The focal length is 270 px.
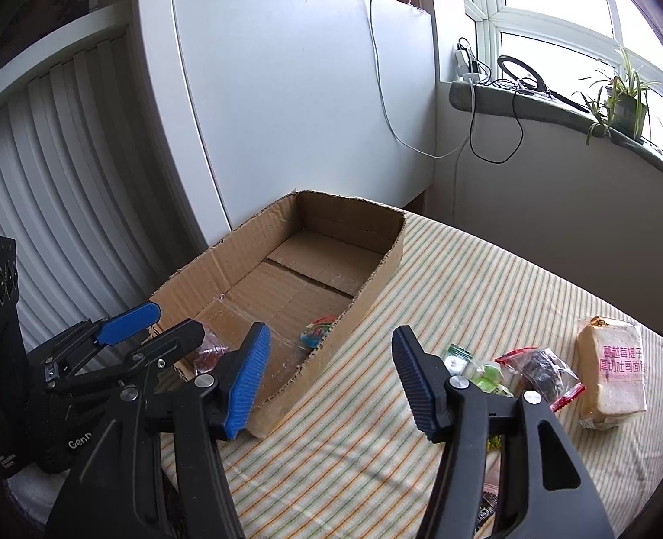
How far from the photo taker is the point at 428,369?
0.276 feet

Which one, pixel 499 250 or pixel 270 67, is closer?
pixel 270 67

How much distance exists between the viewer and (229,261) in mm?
291

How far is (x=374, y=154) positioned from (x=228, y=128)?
30.1cm

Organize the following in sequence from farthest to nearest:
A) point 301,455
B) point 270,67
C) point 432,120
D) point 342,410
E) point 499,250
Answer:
point 432,120
point 499,250
point 270,67
point 342,410
point 301,455

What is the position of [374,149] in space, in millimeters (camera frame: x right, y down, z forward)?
(81, -226, 463)

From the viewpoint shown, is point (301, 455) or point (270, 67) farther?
point (270, 67)

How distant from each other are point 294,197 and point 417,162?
40.9 centimetres

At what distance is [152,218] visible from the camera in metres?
0.335

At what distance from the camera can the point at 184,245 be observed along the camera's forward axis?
1.281 feet

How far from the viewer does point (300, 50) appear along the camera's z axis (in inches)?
10.33

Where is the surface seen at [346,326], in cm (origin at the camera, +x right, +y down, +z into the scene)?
(1.2, 4.6, 21.0)

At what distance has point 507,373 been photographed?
18.7cm

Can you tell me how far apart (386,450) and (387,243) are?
8.65 inches

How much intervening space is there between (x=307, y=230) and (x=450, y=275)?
0.199 m

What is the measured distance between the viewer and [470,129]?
534 mm

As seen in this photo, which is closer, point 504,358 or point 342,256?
point 504,358

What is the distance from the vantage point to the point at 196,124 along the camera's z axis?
0.723ft

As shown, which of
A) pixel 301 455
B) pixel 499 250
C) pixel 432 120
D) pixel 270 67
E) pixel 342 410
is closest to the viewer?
pixel 301 455

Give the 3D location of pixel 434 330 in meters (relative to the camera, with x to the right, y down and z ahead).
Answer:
(0.097, 0.058, 0.236)

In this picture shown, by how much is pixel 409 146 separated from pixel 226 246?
0.446m

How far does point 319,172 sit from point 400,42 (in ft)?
1.130

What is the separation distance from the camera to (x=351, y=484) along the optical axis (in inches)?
5.57
